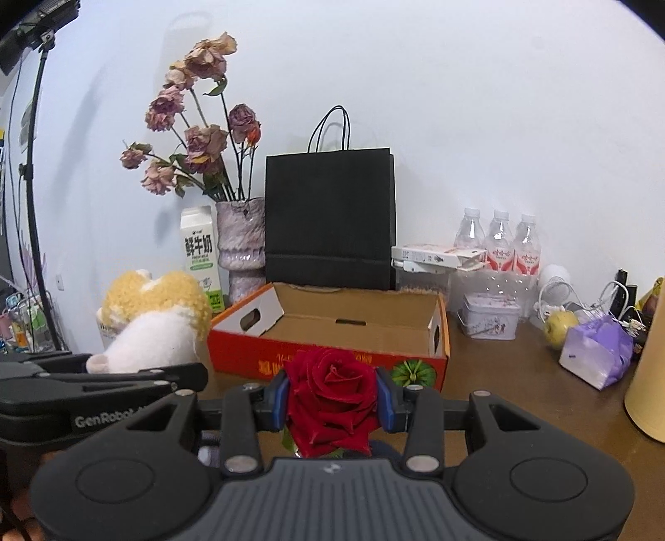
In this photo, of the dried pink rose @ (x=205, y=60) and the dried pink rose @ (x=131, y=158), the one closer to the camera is the dried pink rose @ (x=205, y=60).
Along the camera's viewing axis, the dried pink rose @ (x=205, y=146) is 47 centimeters out.
